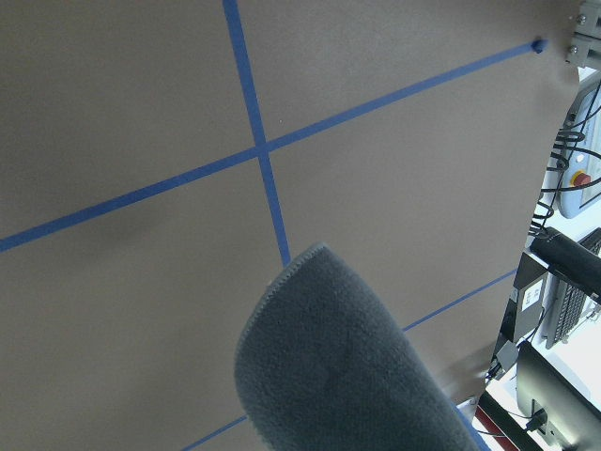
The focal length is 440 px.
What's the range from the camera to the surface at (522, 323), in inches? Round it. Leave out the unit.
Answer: 39
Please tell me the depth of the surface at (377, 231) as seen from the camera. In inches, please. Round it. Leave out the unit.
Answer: 20
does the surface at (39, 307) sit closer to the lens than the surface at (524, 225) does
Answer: yes
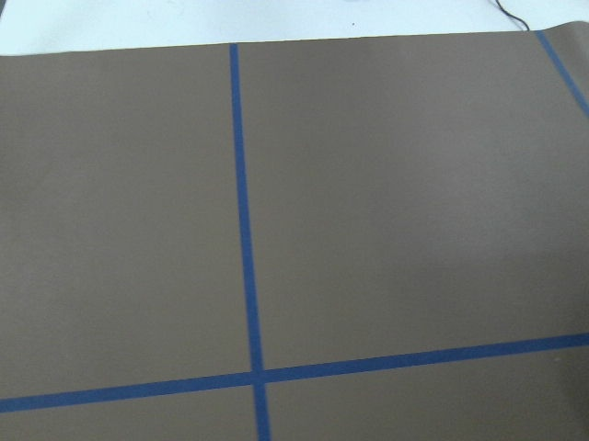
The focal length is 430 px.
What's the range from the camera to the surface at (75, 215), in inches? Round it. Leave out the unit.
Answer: 16
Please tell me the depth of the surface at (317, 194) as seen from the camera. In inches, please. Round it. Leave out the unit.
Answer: 17
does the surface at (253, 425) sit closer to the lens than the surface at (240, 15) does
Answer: yes
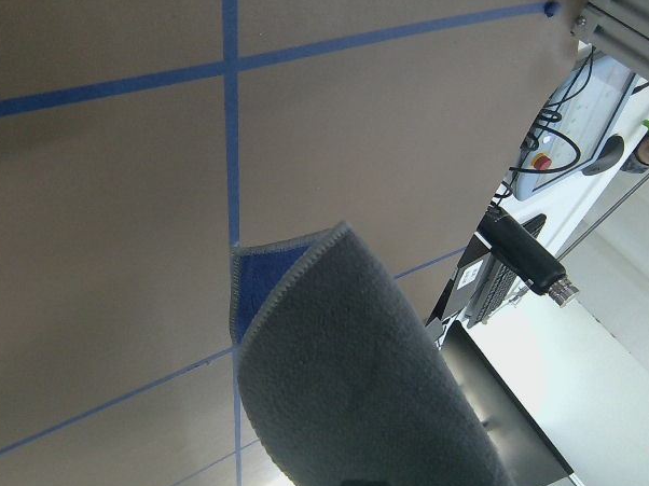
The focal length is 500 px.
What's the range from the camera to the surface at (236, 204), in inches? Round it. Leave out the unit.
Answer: 17
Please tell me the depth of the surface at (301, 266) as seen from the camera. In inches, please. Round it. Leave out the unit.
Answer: 7
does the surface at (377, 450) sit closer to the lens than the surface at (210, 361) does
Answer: yes
